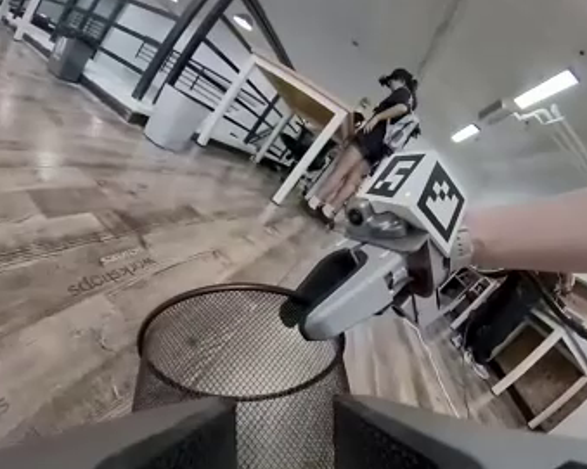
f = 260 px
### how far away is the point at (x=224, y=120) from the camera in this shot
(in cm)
223.2 cm

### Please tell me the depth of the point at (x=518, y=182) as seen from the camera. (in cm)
439.5 cm

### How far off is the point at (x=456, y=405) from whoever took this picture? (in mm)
905 mm

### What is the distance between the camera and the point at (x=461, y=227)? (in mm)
223 mm

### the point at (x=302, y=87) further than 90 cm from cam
yes

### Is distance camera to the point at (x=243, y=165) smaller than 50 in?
no

